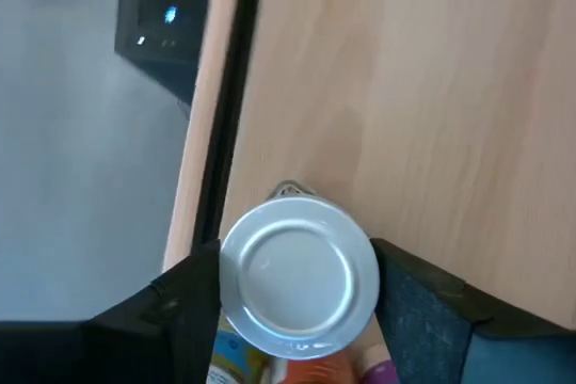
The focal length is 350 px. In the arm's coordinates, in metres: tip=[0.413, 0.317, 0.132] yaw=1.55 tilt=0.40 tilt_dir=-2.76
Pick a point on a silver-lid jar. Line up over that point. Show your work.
Silver-lid jar: pixel (299, 274)
Going straight down, the gripper lands at: (293, 255)
Error right in the picture ≈ 0.003 m
Error up in the picture ≈ -0.002 m
Picture right, in the arm's axes = (cos(yaw), sin(yaw)) = (cos(1.55), sin(1.55)) = (0.021, 1.000)
Picture up, in the arm's axes = (-sin(yaw), cos(yaw)) = (-1.000, 0.021)
Move = error right * picture right + error up * picture up = 0.003 * (0.021, 1.000) + (-0.002) * (-1.000, 0.021) = (0.002, 0.003) m
Goal = tip + move = (0.413, 0.317) + (0.002, 0.003) = (0.415, 0.320) m
Length of the move = sqrt(0.002^2 + 0.003^2) = 0.004 m
Lined up before the move (within 0.02 m)? 0.004 < 0.02, so yes
